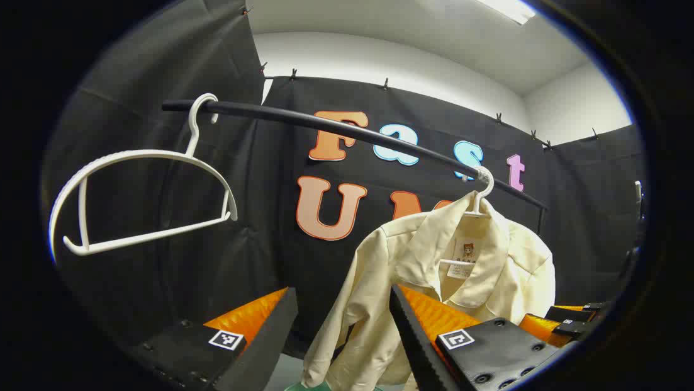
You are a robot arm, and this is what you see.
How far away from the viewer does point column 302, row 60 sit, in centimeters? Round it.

Roughly 114 cm from the viewpoint.

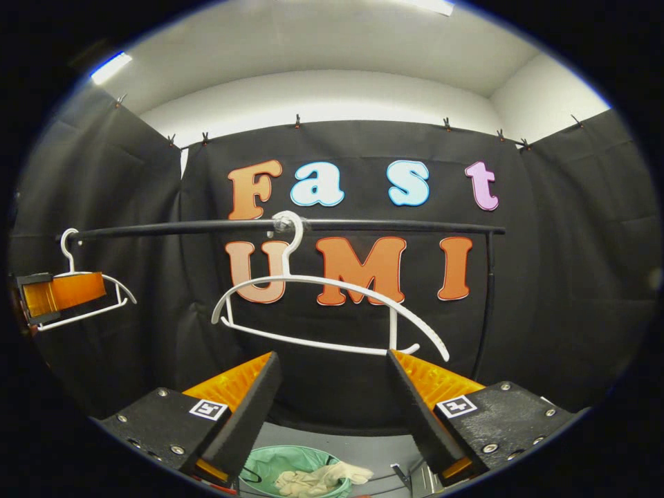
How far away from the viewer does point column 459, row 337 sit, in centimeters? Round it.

Roughly 81 cm from the viewpoint.

